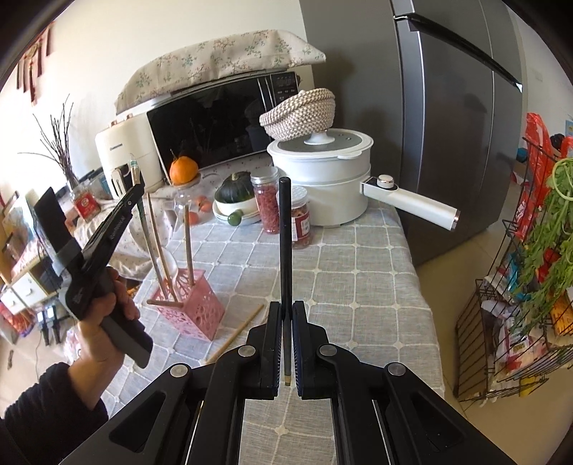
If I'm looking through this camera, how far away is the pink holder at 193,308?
Around 28.6 centimeters.
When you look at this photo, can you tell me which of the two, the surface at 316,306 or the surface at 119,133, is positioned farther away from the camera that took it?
The surface at 119,133.
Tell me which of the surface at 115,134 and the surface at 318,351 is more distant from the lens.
The surface at 115,134.
